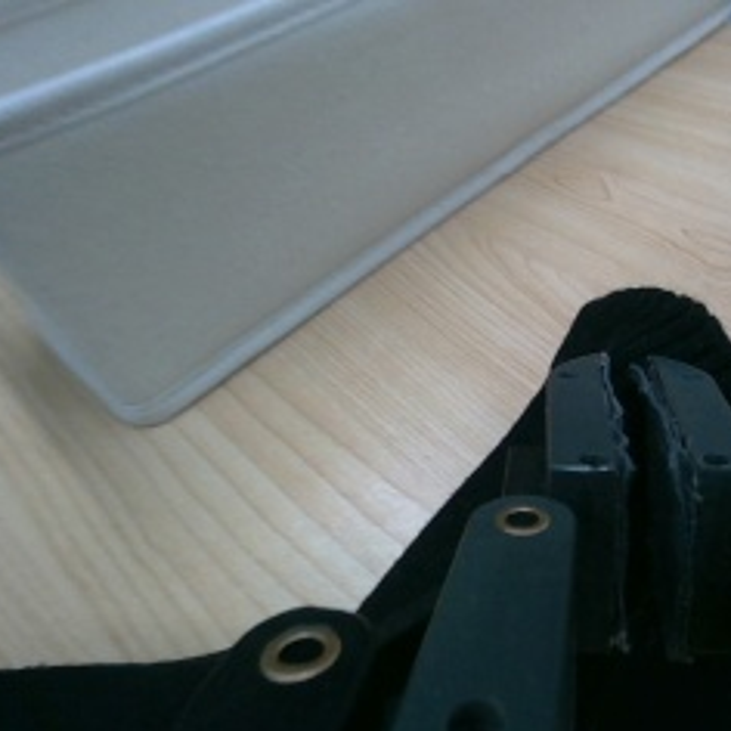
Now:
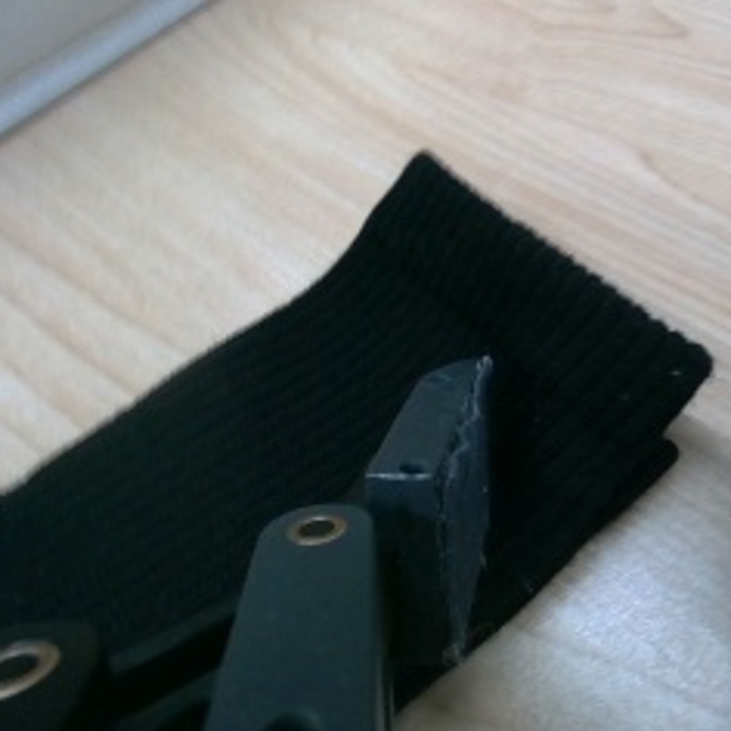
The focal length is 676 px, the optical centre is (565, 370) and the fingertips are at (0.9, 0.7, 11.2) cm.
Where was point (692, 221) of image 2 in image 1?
out of view
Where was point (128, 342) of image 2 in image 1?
[411, 516]
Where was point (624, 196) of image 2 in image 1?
out of view
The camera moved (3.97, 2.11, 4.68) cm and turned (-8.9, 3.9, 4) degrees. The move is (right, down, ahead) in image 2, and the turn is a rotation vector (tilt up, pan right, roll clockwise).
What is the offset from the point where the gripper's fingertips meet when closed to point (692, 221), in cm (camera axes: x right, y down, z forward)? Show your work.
Same point in image 1: out of view, so can't triangulate
Estimated depth ~ 14.7 cm
Right of the camera = (x - centre x) * depth / focal length = (692 - 565) * 14.7 / 676 = 2.8 cm
Down from the camera = (y - centre y) * depth / focal length = (221 - 370) * 14.7 / 676 = -3.2 cm
From the fingertips = (right, down, depth) - fingertips = (2.8, -3.2, 14.7) - (0.9, 0.7, 11.2) = (1.9, -3.9, 3.5) cm
If I closed now, would that point be between the fingertips? no
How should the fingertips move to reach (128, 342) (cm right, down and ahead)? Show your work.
Same point in image 1: (411, 516)
Lens distortion: small
Without the rotation = (411, 516) rotated by (8.9, -3.9, -4) degrees = (373, 422)
Shift in x = 373 - 128 = 245 px
Pixels from centre = 373 - 565 = -192 px
Depth = (focal length * move right - pixels from centre * move ahead) / shift = (676 * 3.97 - (-192) * 4.68) / 245 = (2683.72 - (-898.56)) / 245 = 3582.28 / 245 = 14.6 cm
Right of the camera = (x - centre x) * depth / focal length = (128 - 565) * 14.6 / 676 = -9.4 cm
Down from the camera = (y - centre y) * depth / focal length = (342 - 370) * 14.6 / 676 = -0.6 cm
From the fingertips = (right, down, depth) - fingertips = (-9.4, -0.6, 14.6) - (0.9, 0.7, 11.2) = (-10.3, -1.3, 3.4) cm
If I closed now, would that point be between the fingertips? no
